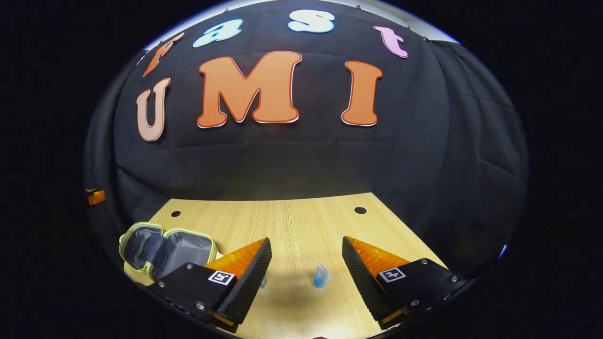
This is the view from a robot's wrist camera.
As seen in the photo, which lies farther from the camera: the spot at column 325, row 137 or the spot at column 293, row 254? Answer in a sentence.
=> The more distant is the spot at column 325, row 137.
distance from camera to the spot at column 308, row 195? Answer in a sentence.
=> It's roughly 66.8 cm from the lens.
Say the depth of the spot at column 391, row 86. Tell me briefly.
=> About 44.3 cm from the camera.
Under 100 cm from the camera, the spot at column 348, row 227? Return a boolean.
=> true
